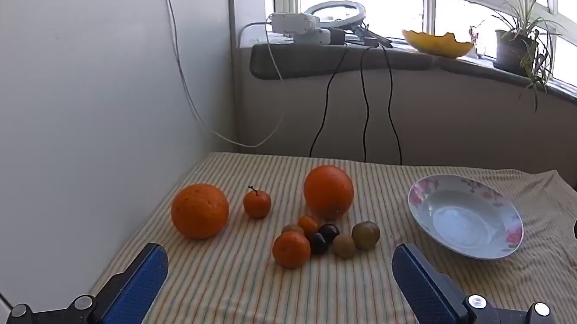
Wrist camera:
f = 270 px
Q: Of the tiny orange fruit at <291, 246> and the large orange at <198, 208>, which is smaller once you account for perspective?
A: tiny orange fruit
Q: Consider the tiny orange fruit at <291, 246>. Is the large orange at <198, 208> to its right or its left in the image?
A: left
